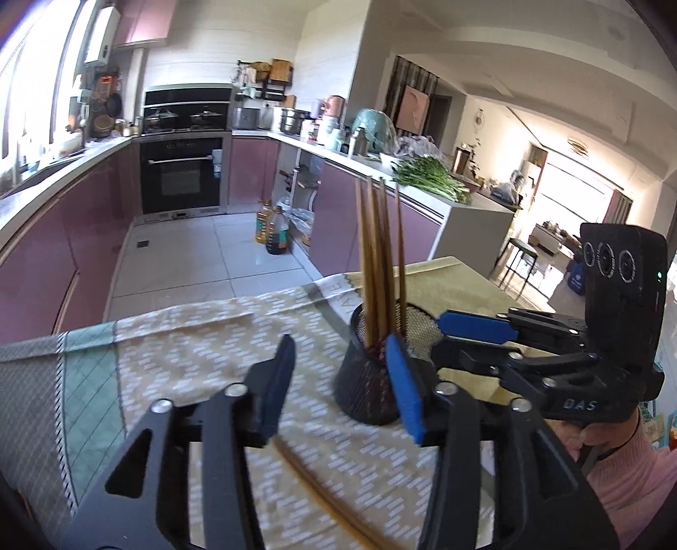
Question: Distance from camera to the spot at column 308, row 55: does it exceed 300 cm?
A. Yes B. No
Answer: B. No

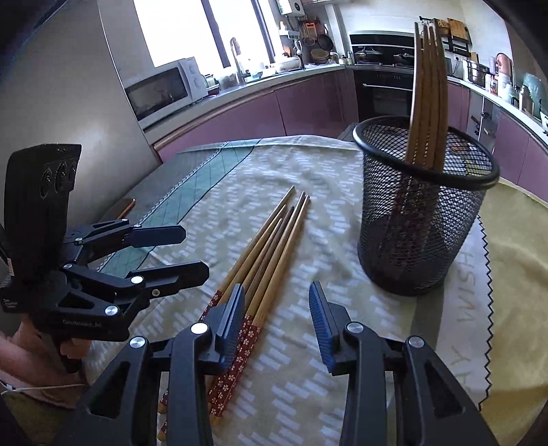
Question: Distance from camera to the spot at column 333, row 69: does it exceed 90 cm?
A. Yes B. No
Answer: A. Yes

